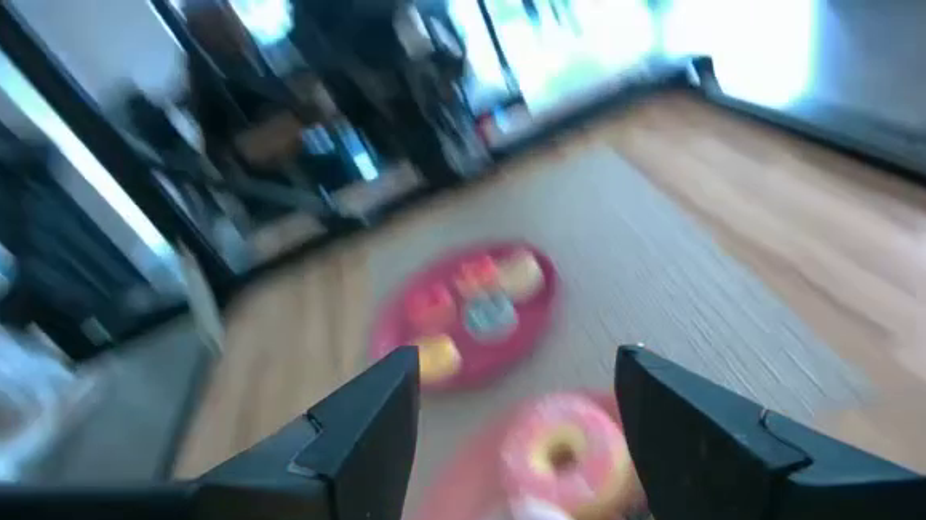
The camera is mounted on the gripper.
In which direction and by how much should the end effector translate sideways to align with the pink-iced donut located at [565, 445], in inches? -> 1.7 inches to the right
How far would my fingertips travel in a straight line to get to the pink plate located at [486, 359], in inches? -> About 13.8 inches
